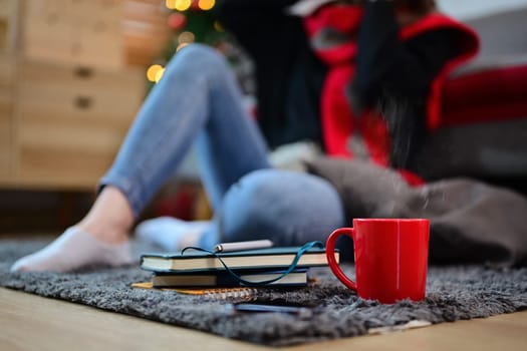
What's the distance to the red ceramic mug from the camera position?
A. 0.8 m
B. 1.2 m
B. 1.2 m
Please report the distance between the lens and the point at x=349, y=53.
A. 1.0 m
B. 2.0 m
B. 2.0 m
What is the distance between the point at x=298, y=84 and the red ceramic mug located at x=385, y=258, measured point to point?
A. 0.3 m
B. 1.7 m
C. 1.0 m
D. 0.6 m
C. 1.0 m
